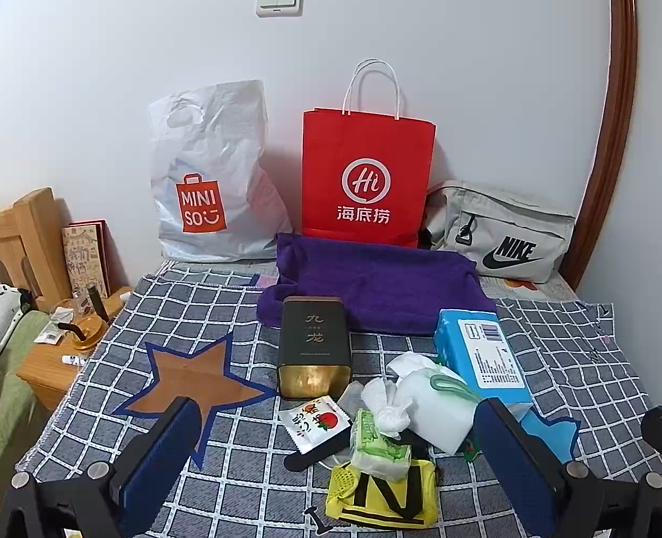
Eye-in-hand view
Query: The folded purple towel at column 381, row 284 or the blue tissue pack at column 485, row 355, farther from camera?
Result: folded purple towel
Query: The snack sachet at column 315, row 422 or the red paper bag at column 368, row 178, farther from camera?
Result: red paper bag
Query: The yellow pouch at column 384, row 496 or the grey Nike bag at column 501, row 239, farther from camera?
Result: grey Nike bag
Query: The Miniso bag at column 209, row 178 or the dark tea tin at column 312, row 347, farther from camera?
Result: Miniso bag
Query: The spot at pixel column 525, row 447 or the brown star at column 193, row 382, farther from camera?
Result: brown star at column 193, row 382
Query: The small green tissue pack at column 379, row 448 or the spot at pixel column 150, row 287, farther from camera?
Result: spot at pixel column 150, row 287
